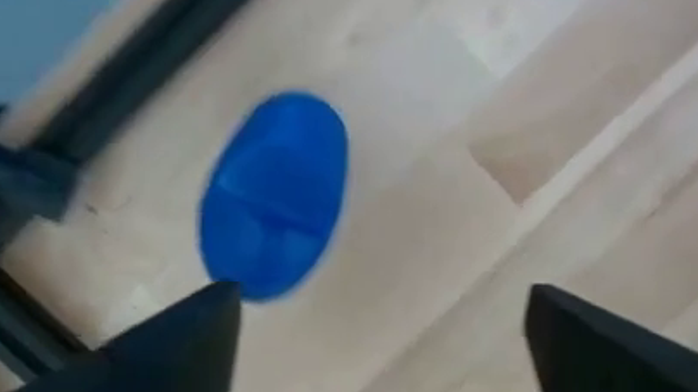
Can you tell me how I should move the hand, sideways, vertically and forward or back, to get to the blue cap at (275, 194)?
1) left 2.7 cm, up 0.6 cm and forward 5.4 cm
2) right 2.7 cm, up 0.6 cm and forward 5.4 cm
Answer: 1
